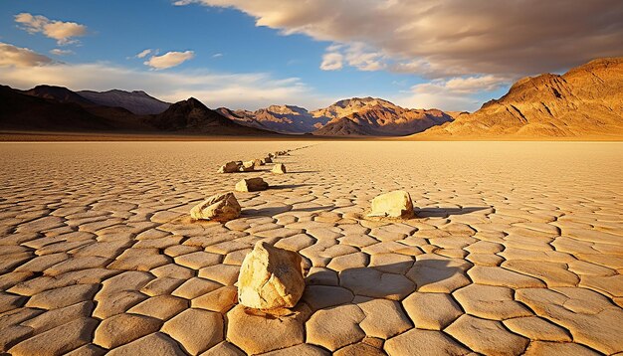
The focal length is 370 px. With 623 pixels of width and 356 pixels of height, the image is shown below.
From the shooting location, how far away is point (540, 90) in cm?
5841

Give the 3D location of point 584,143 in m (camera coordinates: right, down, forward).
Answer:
(20.25, -2.55, 27.53)

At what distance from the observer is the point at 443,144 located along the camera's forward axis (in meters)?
30.1

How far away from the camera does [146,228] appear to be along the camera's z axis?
9.14ft

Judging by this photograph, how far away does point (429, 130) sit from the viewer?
65938mm

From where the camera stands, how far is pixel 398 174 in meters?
6.85

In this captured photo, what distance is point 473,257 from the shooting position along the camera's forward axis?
7.02 feet

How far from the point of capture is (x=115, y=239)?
8.17ft

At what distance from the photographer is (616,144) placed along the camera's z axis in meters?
24.7

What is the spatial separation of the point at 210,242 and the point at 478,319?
1.65 meters

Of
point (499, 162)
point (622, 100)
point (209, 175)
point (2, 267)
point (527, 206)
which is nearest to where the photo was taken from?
point (2, 267)

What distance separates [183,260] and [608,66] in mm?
75564

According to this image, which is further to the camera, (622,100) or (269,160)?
(622,100)

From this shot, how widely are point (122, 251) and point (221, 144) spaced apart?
23.4m

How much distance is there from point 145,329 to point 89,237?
4.89 feet

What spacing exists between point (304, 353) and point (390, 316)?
41cm

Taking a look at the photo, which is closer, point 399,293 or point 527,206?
point 399,293

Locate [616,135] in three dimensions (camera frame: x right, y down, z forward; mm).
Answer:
(33184, -4601, 40406)

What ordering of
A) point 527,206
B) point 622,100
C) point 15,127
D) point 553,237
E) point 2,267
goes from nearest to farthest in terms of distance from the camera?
point 2,267, point 553,237, point 527,206, point 15,127, point 622,100

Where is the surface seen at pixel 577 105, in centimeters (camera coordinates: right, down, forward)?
(3736, -1013, 5212)

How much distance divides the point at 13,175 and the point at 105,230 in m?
4.67

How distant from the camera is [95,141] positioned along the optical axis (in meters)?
25.6

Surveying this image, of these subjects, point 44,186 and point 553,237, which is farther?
point 44,186
